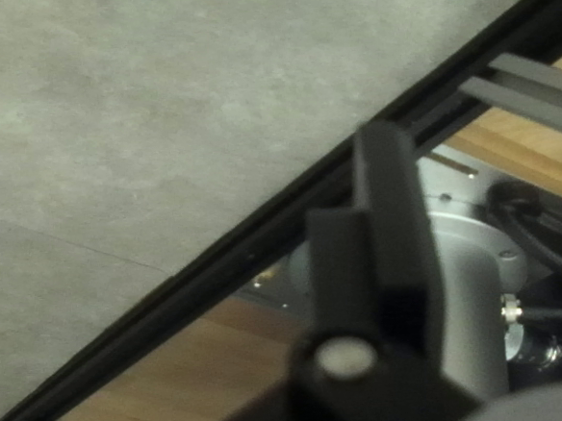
Q1. Depth reading at the spot at (227, 179)?
A1. 50.2 centimeters

Q2. Depth reading at the spot at (278, 313)?
A2. 62.0 centimeters

Q3. Depth reading at the spot at (412, 363)?
A3. 10.6 centimeters

Q4. Depth reading at the spot at (121, 357)?
A4. 65.3 centimeters

Q5. Depth reading at the spot at (39, 408)?
A5. 74.0 centimeters

Q6. Depth reading at the spot at (188, 395)?
A6. 74.8 centimeters

